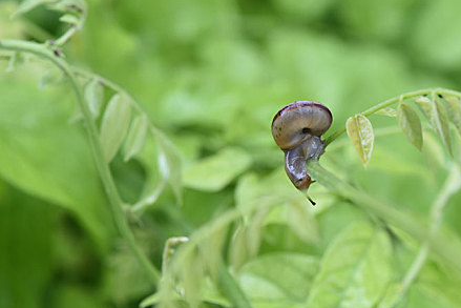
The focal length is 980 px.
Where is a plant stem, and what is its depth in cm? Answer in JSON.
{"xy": [411, 96], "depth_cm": 18.5}
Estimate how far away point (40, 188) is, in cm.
25.7
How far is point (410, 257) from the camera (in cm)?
23.5
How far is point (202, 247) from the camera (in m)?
0.173
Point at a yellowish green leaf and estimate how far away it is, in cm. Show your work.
Position in the image: (114, 125)
Endpoints: (107, 161), (121, 94)
Size in the image = sqrt((121 - 107)**2 + (161 - 94)**2) = 68 px
True size ~ 1.4 cm
Depth = focal length * true size / size in the image = 980 * 1.4 / 68 = 20.2 cm
